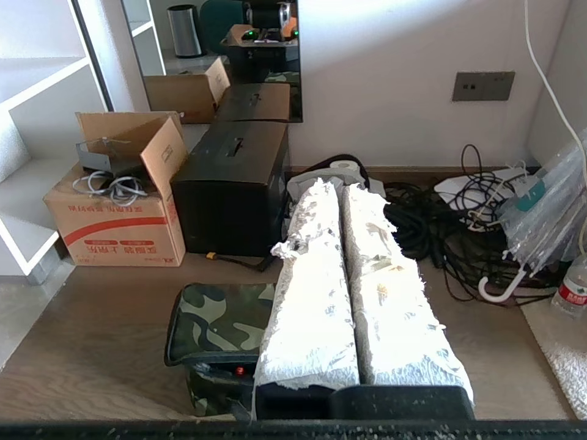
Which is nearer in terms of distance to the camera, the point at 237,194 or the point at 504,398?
the point at 504,398

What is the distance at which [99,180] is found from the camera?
1.044 meters

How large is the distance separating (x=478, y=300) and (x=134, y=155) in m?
1.026

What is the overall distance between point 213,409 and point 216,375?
110 mm

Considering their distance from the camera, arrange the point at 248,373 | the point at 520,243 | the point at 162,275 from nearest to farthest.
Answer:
1. the point at 248,373
2. the point at 520,243
3. the point at 162,275

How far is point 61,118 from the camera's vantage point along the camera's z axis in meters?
1.355

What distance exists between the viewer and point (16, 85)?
1017 mm

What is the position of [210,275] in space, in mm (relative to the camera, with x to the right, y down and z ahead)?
(-230, 156, 1107)

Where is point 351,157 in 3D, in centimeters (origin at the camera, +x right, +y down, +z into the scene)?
(20.5, -21.9, 138.6)

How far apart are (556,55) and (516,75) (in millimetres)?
113

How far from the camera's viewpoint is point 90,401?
2.700 ft

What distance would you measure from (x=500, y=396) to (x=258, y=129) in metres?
0.954

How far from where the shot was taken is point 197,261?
1.151m

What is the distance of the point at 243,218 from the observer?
107.3 centimetres

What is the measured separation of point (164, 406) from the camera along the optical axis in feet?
2.655

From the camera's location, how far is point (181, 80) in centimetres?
137.0

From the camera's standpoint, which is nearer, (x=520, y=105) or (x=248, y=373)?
(x=248, y=373)

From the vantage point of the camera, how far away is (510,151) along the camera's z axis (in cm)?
134.7

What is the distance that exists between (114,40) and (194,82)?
27.4 cm

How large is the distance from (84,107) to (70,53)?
6.87 inches

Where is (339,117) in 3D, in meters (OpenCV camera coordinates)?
(0.150, -0.339, 1.303)

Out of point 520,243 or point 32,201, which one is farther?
point 32,201

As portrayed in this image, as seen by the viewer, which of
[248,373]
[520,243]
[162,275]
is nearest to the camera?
[248,373]
